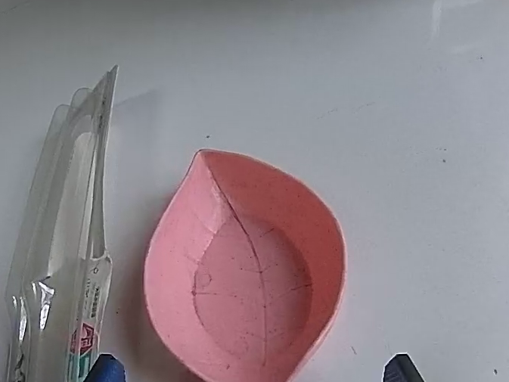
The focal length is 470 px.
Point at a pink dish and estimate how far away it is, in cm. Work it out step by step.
Position in the image: (244, 257)
Edge pixels: (184, 364), (300, 182)
Size in the image = sqrt((300 - 184)**2 + (364 - 182)**2) = 216 px
Physical size ~ 7.1 cm
Depth = focal length * physical size / size in the image = 470 * 7.1 / 216 = 15.4 cm
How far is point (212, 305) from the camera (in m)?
0.160
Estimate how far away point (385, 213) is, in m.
0.171
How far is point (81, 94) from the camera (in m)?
0.247
